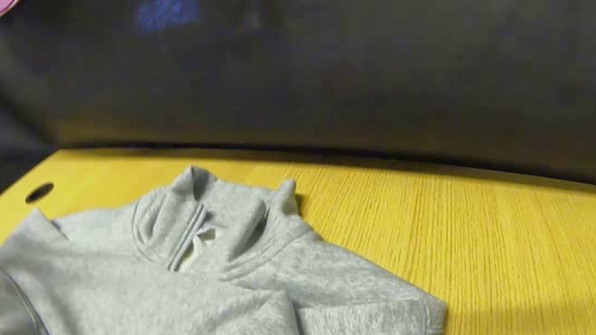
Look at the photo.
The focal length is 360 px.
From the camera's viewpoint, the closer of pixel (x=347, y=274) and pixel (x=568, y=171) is pixel (x=347, y=274).
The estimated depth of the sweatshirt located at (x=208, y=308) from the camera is 7.5 inches.
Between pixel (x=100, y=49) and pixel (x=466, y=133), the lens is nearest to pixel (x=466, y=133).
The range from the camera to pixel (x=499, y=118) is 11.4 inches.
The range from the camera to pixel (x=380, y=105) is 12.6 inches.
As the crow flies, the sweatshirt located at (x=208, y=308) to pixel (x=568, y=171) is 14.2 inches.
